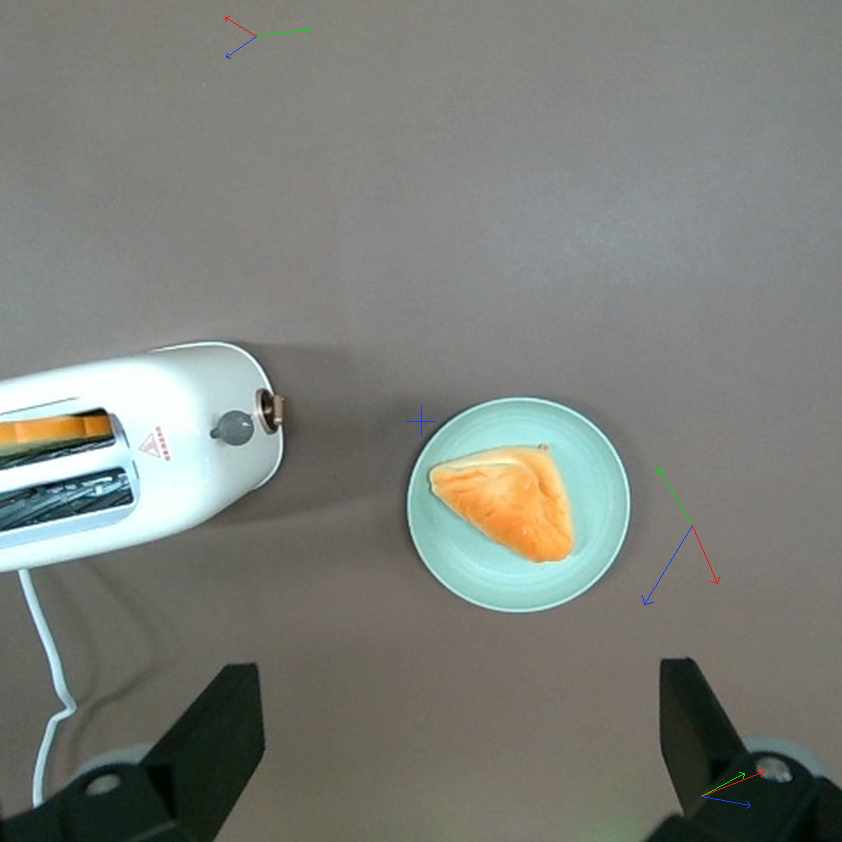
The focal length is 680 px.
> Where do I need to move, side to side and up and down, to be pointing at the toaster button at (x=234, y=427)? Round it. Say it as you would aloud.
eighteen centimetres left, then one centimetre up
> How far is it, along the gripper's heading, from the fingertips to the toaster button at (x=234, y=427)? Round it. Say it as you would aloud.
thirty-one centimetres
